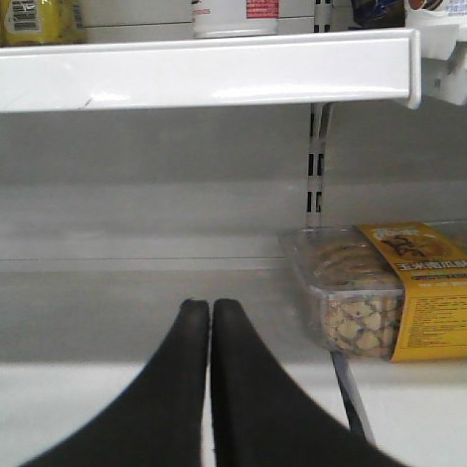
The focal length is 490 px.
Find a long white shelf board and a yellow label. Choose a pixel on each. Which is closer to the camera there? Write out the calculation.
Long white shelf board: pixel (347, 65), depth ≈ 23.3 cm
Yellow label: pixel (448, 290), depth ≈ 41.6 cm
Comparison: 23.3 < 41.6
Closer: long white shelf board
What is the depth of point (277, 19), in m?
0.292
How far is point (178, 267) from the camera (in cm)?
67.0
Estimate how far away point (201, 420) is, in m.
0.069
